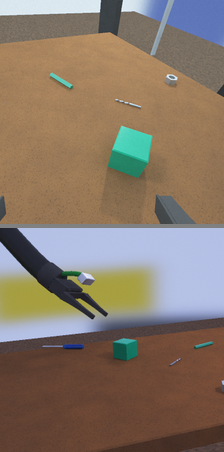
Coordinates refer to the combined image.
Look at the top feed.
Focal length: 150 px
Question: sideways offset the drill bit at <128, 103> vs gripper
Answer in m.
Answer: 0.069m to the right, more or less.

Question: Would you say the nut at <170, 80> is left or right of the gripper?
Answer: It's right for the nut at <170, 80>.

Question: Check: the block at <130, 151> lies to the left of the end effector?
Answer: No.

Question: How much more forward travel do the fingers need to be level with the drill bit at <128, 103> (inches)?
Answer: 9.1in forward.

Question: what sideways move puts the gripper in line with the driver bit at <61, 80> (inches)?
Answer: 2.7in to the left, more or less.

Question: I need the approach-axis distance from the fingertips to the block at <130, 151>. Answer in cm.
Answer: That'd be 9.2cm.

